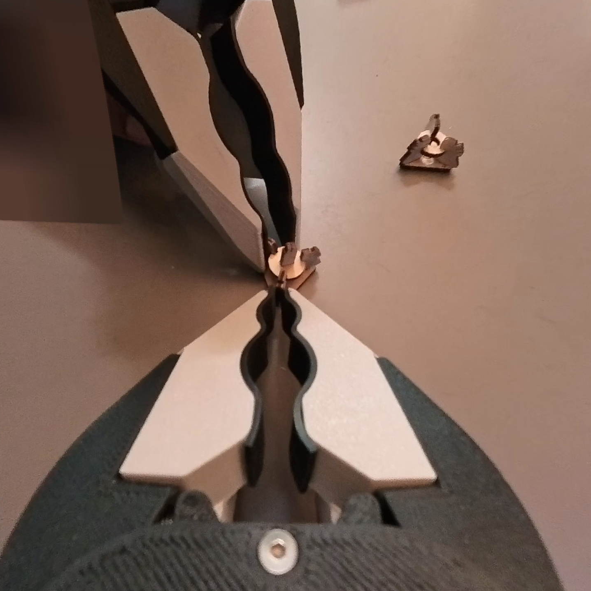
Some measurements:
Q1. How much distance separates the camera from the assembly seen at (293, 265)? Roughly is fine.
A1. 16cm

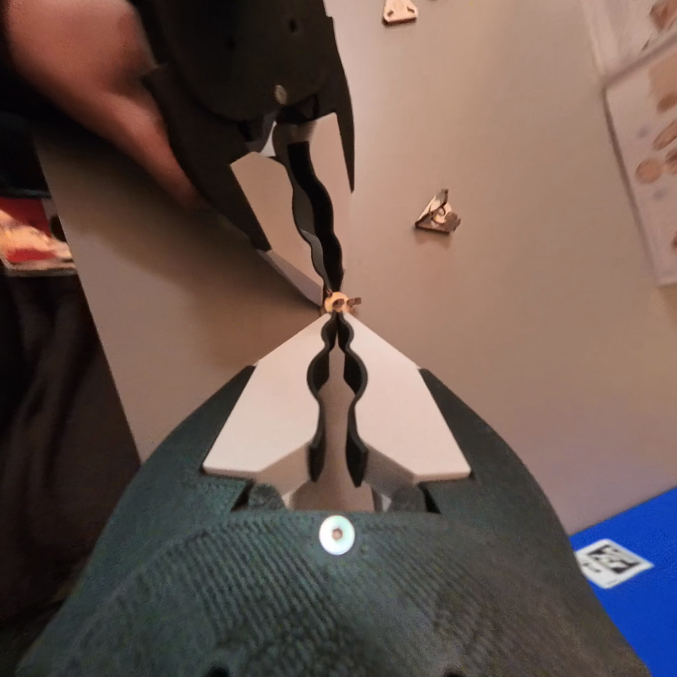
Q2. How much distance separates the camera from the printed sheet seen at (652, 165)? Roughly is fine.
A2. 24cm

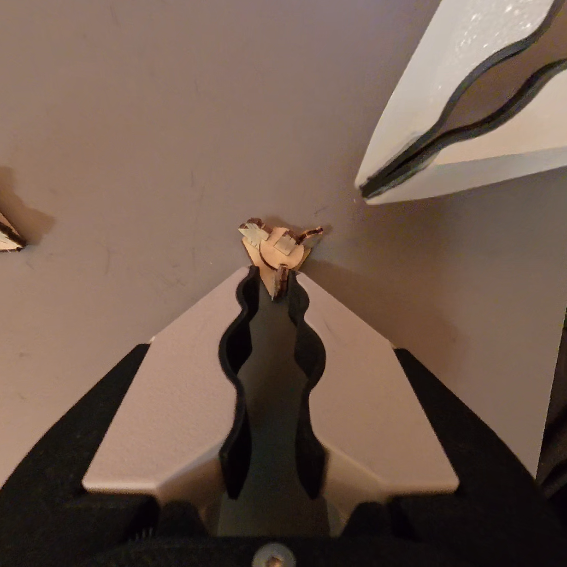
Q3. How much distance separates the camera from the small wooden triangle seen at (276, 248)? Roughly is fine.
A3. 15cm

